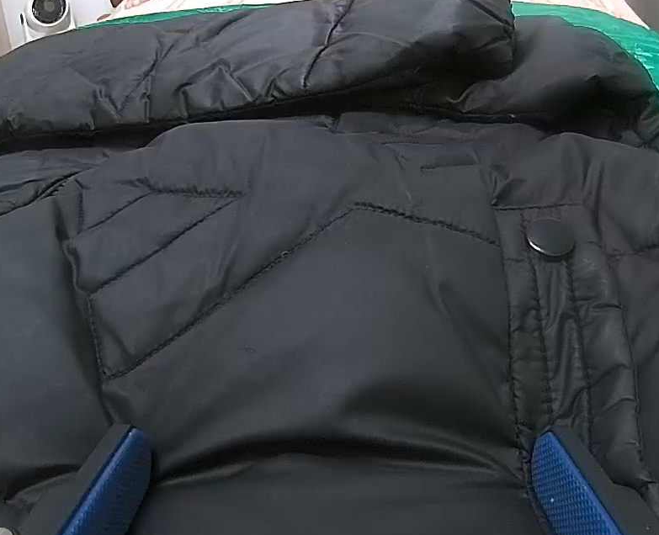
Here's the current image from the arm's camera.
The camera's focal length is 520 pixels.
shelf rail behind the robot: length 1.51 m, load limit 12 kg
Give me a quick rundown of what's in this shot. A black puffer jacket fills most of the view, with two blue-padded gripper fingers at the bottom, some green material behind it and a small white device at the top left.
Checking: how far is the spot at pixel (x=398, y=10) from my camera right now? around 234 mm
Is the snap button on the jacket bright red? No, it's black.
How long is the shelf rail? The shelf rail is 1.51 m long.
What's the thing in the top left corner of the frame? It's a small white device with a round dark front.
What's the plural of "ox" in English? Oxen.
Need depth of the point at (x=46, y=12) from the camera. around 2014 mm
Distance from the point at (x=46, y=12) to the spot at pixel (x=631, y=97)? around 2607 mm
